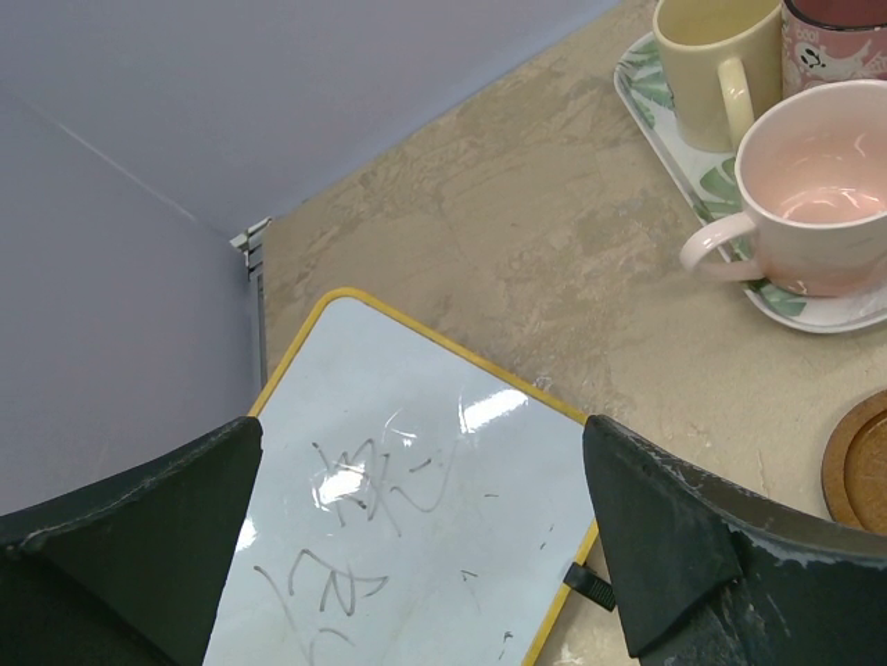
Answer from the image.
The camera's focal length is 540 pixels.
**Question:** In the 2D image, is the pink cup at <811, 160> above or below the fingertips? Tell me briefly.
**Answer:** The pink cup at <811, 160> appears above the fingertips in the 2D image.

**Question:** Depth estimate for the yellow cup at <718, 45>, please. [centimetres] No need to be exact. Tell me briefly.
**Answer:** Its depth is about 32 cm.

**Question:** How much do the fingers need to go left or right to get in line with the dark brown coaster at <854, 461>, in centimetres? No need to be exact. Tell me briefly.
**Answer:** From here, 22 cm to the right.

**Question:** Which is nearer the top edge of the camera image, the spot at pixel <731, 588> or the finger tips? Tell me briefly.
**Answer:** The finger tips are nearer the top of the camera image than the spot at pixel <731, 588>.

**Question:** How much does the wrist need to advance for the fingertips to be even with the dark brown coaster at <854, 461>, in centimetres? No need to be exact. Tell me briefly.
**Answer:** 6 cm ahead.

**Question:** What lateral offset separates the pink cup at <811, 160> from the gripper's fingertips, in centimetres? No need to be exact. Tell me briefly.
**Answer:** About 22 cm to the right.

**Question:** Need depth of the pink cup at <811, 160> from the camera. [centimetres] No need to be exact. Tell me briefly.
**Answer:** Roughly 32 cm.

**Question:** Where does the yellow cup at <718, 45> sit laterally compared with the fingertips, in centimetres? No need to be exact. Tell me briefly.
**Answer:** Should be 17 cm to the right.

